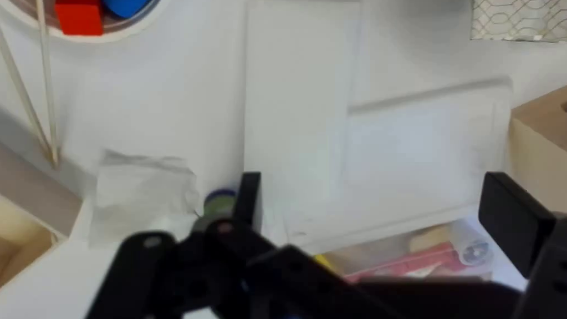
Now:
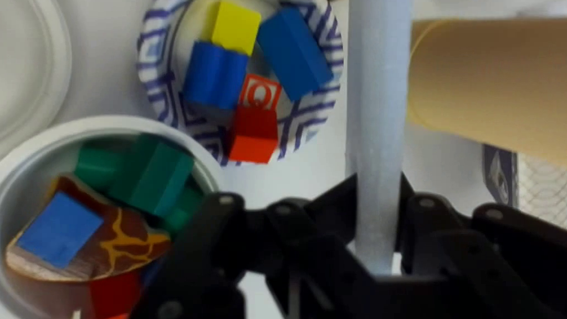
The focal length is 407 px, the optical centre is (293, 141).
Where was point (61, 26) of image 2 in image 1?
out of view
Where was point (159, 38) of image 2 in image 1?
out of view
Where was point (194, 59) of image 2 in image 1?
out of view
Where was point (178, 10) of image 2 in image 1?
out of view
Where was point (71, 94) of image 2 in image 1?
out of view
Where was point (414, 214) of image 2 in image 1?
on the gripper
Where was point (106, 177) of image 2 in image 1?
out of view
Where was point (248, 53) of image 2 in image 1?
out of view
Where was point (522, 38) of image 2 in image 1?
out of view
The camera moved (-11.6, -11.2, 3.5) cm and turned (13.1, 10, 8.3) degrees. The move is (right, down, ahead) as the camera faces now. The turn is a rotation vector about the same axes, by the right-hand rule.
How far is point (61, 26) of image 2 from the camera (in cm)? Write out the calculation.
In image 1: out of view, so can't triangulate
Depth by eye: about 25.8 cm
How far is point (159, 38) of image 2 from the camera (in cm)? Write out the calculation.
In image 1: out of view, so can't triangulate
Depth by eye: about 26.8 cm
